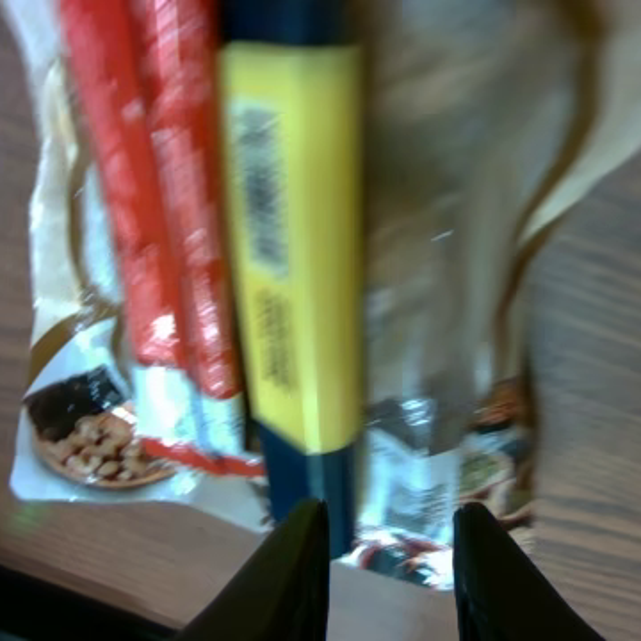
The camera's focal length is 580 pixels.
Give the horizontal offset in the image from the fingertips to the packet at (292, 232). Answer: Close to 1.6 centimetres to the left.
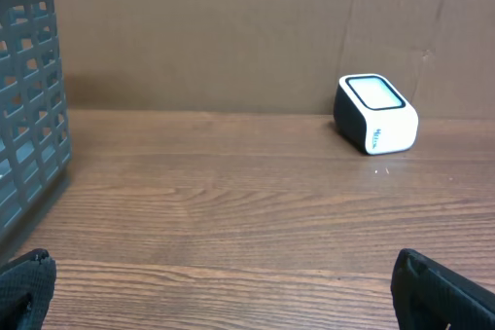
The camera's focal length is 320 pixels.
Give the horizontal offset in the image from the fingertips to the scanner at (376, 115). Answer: Close to 22.8 centimetres to the right.
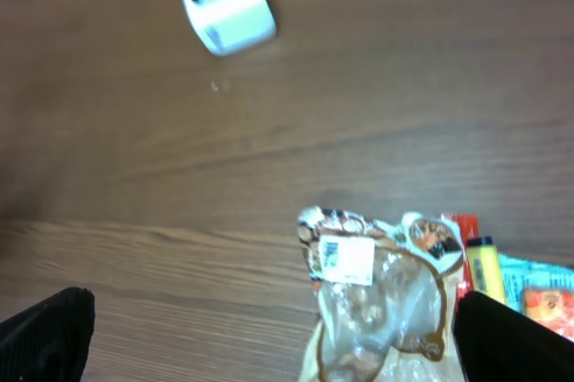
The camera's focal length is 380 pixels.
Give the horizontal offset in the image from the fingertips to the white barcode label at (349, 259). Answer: Close to 6.4 centimetres to the right.
